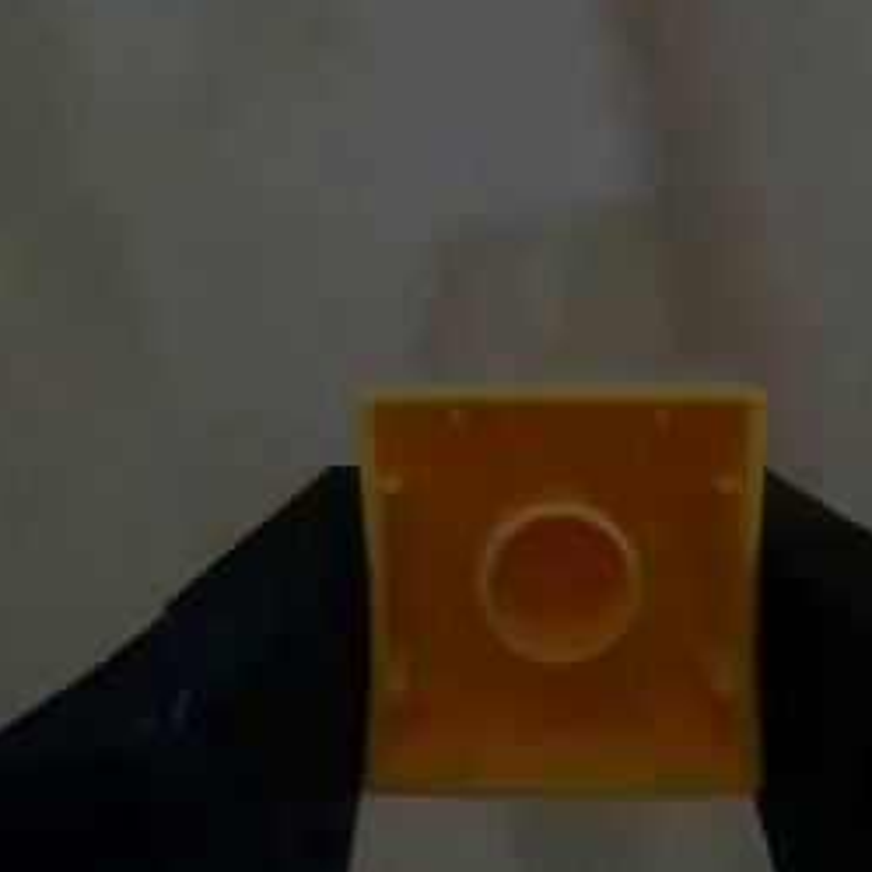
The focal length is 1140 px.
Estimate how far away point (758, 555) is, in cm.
8.9
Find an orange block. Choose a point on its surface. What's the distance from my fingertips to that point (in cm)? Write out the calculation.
Where the fingertips would meet: at (553, 512), depth ≈ 10.9 cm
Orange block: at (558, 509), depth ≈ 8.5 cm
Ahead = object depth - fingertip depth = 8.5 - 10.9 = -2.4 cm
Right of the fingertips ≈ -0.2 cm
Down from the fingertips ≈ -0.4 cm
Total distance = √(ahead² + right² + down²) = √((-2.4)² + (-0.2)² + (-0.4)²) = 2.4 cm
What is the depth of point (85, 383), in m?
0.184
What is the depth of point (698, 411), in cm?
8.7
